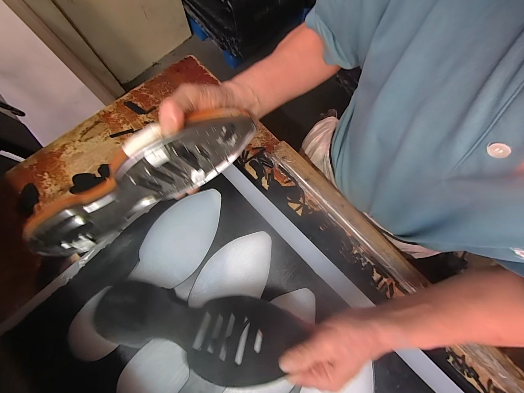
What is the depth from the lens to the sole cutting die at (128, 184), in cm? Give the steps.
Edges: (24, 241), (247, 114)
Real size parallel to the image plane ≈ 30.9 cm
Size in the image = √((247 − 24)² + (241 − 114)²) = 257 px
Focal length ≈ 220 px
Distance = focal length × real size / size in the image = 220 × 30.9 / 257 = 26.5 cm
